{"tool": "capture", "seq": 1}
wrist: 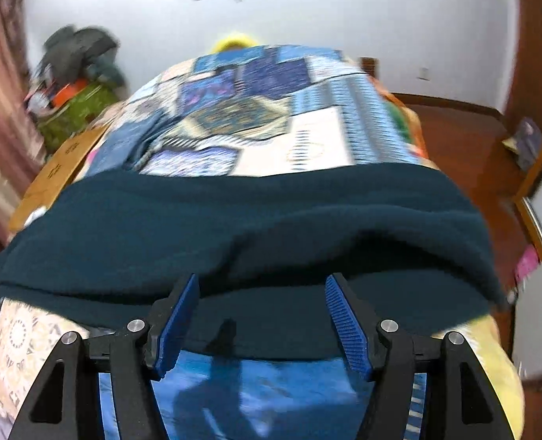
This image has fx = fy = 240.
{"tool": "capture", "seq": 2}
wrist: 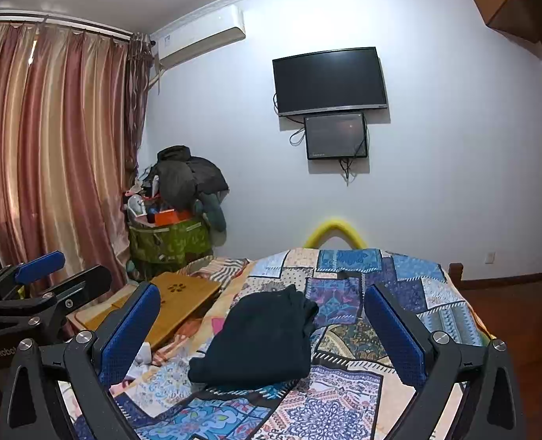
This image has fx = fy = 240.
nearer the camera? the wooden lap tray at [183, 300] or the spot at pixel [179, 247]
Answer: The wooden lap tray at [183, 300].
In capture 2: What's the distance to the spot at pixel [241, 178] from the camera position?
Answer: 180.6 centimeters.
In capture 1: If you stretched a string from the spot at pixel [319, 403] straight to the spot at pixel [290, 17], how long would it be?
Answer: 160.1 centimeters.
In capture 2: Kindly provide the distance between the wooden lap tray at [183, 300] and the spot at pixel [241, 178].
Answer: 114.7 centimeters.
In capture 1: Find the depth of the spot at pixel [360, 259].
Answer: 15.9 centimeters.
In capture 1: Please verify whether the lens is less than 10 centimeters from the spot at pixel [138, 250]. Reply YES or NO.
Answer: NO.
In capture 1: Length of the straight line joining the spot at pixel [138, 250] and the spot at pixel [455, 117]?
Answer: 198.4 centimeters.
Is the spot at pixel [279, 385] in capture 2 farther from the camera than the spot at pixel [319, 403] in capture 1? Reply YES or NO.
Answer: YES.
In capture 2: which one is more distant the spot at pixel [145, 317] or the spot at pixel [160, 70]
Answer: The spot at pixel [160, 70].
